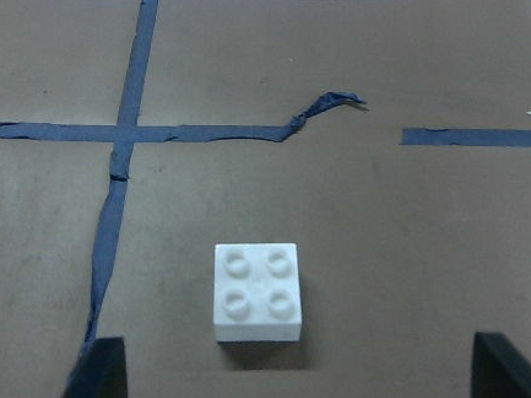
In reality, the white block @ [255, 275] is 31 mm wide.
